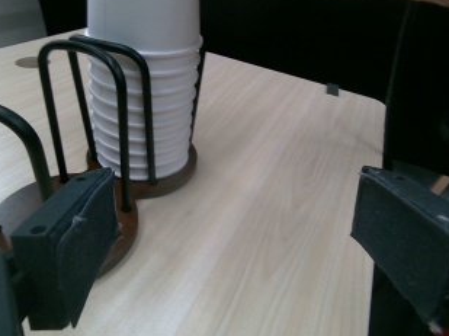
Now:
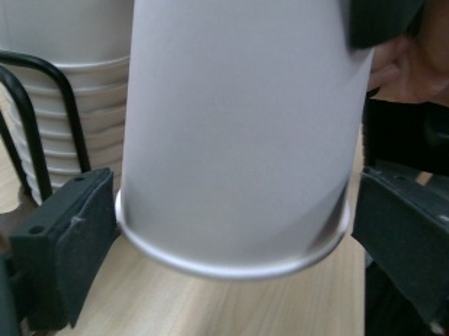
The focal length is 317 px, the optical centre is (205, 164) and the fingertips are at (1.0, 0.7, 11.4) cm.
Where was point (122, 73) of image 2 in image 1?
[189, 60]
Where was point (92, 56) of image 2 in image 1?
[169, 45]
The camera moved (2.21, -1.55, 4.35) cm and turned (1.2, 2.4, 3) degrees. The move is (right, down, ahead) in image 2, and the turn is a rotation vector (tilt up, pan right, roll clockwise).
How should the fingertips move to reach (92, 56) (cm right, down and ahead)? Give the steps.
Same point in image 1: (169, 45)
Lens distortion: small
Without the rotation = (169, 45) rotated by (-1.2, -2.4, -3) degrees = (150, 54)
Shift in x = 150 − 92 = 58 px
Pixels from centre = 150 − 205 = -55 px
Depth = (focal length × move right − pixels from centre × move ahead) / shift = (317 × 2.21 − (-55) × 4.35) / 58 = (700.57 − (-239.25)) / 58 = 939.82 / 58 = 16.2 cm
Right of the camera = (x − centre x) × depth / focal length = (92 − 205) × 16.2 / 317 = -5.8 cm
Down from the camera = (y − centre y) × depth / focal length = (56 − 164) × 16.2 / 317 = -5.5 cm
From the fingertips = (right, down, depth) − fingertips = (-5.8, -5.5, 16.2) − (1.0, 0.7, 11.4) = (-6.8, -6.2, 4.8) cm
Between the fingers? no
